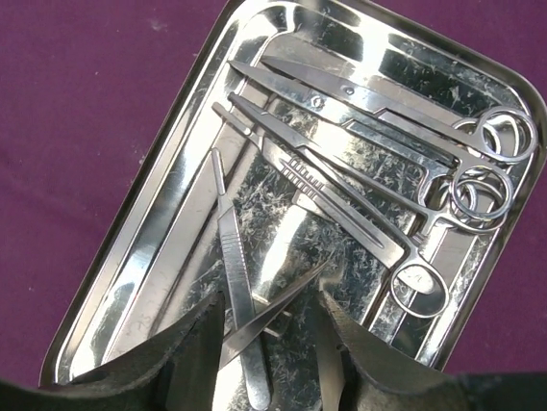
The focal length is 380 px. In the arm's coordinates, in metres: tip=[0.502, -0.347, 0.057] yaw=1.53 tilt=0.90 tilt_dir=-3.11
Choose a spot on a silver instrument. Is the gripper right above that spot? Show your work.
Silver instrument: at (240, 295)
Going straight down, the gripper lands at: (278, 288)
Gap right in the picture ≈ -0.018 m
Gap up in the picture ≈ -0.004 m
Picture right, in the arm's axes = (cos(yaw), sin(yaw)) = (cos(1.53), sin(1.53)) = (0.041, 0.999)
Picture up, in the arm's axes = (-sin(yaw), cos(yaw)) = (-0.999, 0.041)
Move = gap right × picture right + gap up × picture up = -0.018 × (0.041, 0.999) + (-0.004) × (-0.999, 0.041) = (0.003, -0.018) m
New position = tip + move = (0.502, -0.347) + (0.003, -0.018) = (0.505, -0.365) m
Distance to move = √(0.003² + (-0.018)²) = 0.018 m
Lined up (within 0.02 m)? 0.018 < 0.02, so yes
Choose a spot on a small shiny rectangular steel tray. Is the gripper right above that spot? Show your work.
Small shiny rectangular steel tray: at (157, 264)
Going straight down, the gripper lands at: (278, 288)
Gap right in the picture ≈ -0.060 m
Gap up in the picture ≈ 0.012 m
Picture right, in the arm's axes = (cos(yaw), sin(yaw)) = (cos(1.53), sin(1.53)) = (0.041, 0.999)
Picture up, in the arm's axes = (-sin(yaw), cos(yaw)) = (-0.999, 0.041)
Move = gap right × picture right + gap up × picture up = -0.060 × (0.041, 0.999) + 0.012 × (-0.999, 0.041) = (-0.014, -0.059) m
New position = tip + move = (0.502, -0.347) + (-0.014, -0.059) = (0.488, -0.406) m
Distance to move = √((-0.014)² + (-0.059)²) = 0.061 m
Lined up (within 0.02 m)? 0.061 ≥ 0.02, so no
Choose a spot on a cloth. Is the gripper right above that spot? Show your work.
Cloth: at (80, 79)
Going straight down, the gripper lands at: (278, 288)
Gap right in the picture ≈ -0.101 m
Gap up in the picture ≈ 0.104 m
Picture right, in the arm's axes = (cos(yaw), sin(yaw)) = (cos(1.53), sin(1.53)) = (0.041, 0.999)
Picture up, in the arm's axes = (-sin(yaw), cos(yaw)) = (-0.999, 0.041)
Move = gap right × picture right + gap up × picture up = -0.101 × (0.041, 0.999) + 0.104 × (-0.999, 0.041) = (-0.108, -0.097) m
New position = tip + move = (0.502, -0.347) + (-0.108, -0.097) = (0.394, -0.444) m
Distance to move = √((-0.108)² + (-0.097)²) = 0.145 m
Lined up (within 0.02 m)? 0.145 ≥ 0.02, so no
